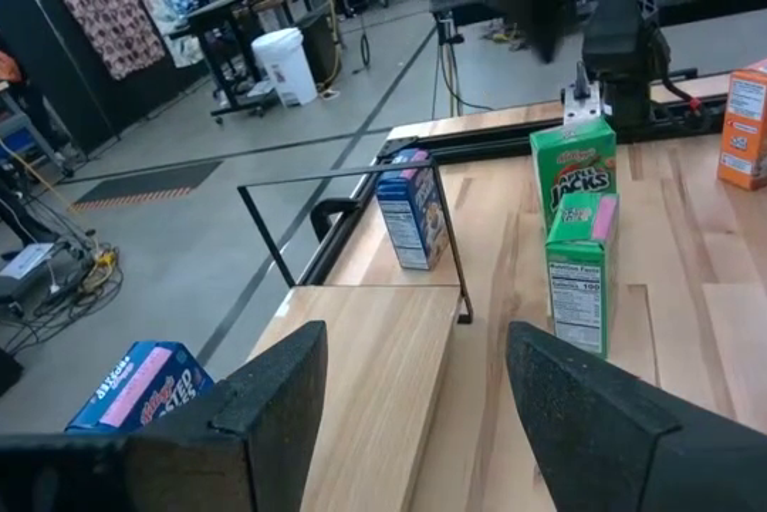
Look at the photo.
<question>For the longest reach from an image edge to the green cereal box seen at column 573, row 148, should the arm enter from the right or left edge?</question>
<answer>Left</answer>
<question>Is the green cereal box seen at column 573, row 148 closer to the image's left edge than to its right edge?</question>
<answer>No</answer>
